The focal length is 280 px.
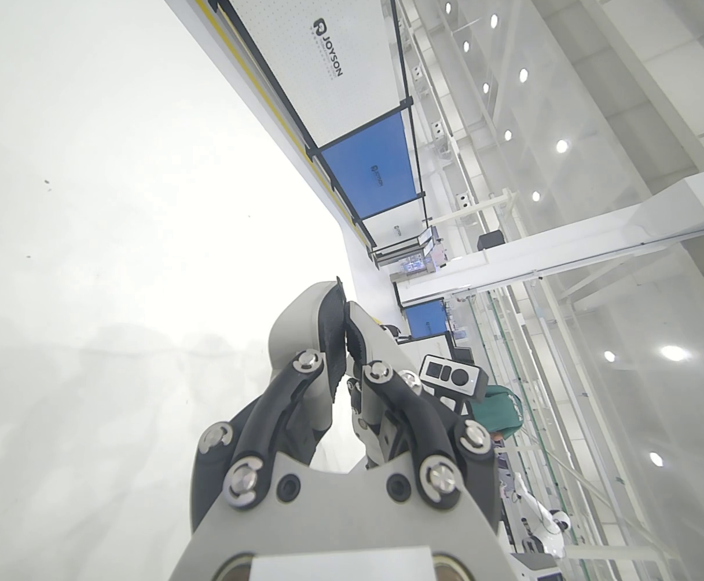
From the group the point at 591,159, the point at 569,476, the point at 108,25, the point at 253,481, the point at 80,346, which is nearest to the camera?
the point at 253,481

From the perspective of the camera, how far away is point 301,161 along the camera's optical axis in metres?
2.336

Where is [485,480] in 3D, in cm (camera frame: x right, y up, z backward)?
(3.3, -4.8, -6.4)

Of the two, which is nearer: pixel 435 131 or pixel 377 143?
pixel 377 143

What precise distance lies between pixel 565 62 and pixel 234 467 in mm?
4646

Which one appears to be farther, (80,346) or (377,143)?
(377,143)

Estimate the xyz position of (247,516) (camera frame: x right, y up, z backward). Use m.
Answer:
(-0.023, -0.050, -0.054)

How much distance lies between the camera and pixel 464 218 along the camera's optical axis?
176.24 inches

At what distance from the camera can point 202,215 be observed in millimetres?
264

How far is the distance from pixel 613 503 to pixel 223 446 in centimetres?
554.6

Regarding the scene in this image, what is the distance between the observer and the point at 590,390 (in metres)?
3.529

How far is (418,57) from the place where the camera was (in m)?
4.421

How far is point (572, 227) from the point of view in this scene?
3.018 metres

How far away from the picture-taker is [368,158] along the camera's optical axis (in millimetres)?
2621

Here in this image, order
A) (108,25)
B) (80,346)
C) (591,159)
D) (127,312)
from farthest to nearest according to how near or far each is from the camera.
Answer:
1. (591,159)
2. (108,25)
3. (127,312)
4. (80,346)

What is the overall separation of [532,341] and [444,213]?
2588 millimetres

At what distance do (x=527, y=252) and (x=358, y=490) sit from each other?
3854 mm

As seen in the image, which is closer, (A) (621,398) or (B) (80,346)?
(B) (80,346)

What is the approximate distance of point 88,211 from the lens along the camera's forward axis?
166 millimetres

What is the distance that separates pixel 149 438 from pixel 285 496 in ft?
0.531

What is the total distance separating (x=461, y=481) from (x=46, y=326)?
0.203 meters

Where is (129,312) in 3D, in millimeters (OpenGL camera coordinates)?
(-153, -15, -172)

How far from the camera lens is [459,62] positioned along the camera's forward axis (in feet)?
15.380
